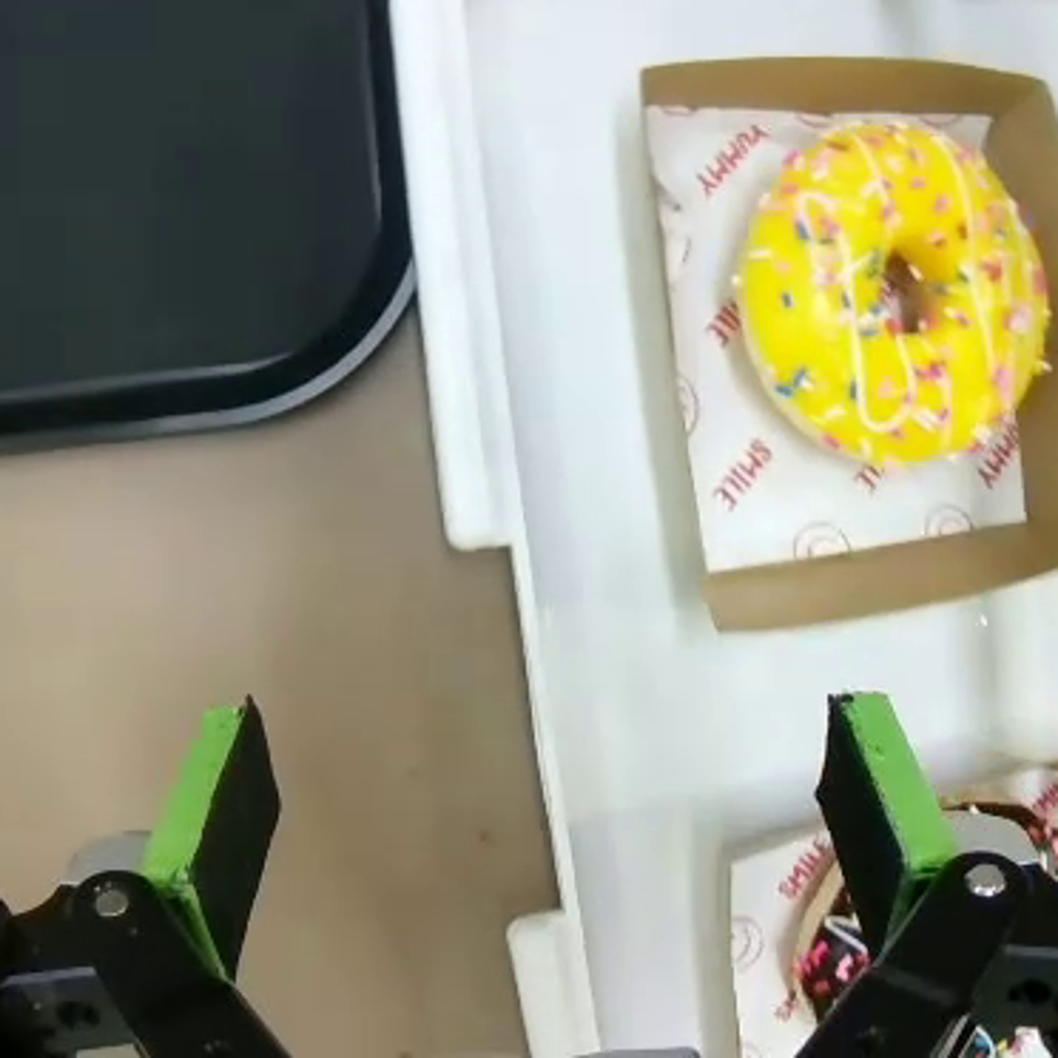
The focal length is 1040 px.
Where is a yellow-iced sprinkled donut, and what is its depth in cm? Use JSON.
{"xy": [891, 391], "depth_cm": 23.8}
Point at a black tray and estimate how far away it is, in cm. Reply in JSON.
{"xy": [52, 169], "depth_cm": 22.5}
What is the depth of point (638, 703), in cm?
24.7
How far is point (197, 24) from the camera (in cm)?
23.1
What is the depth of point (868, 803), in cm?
11.5
